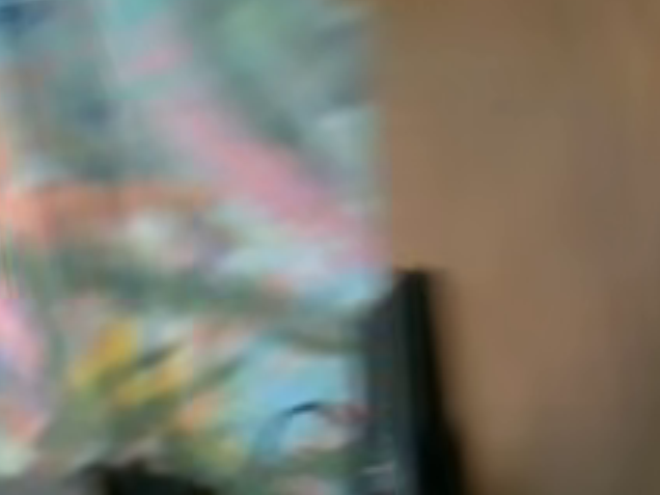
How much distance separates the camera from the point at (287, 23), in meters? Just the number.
0.905
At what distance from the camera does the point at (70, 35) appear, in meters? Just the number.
0.913
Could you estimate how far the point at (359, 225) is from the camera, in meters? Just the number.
1.112
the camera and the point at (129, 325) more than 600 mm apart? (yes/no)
Yes
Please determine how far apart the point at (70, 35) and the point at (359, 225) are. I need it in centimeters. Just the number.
36.9
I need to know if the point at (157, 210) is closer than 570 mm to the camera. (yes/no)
No
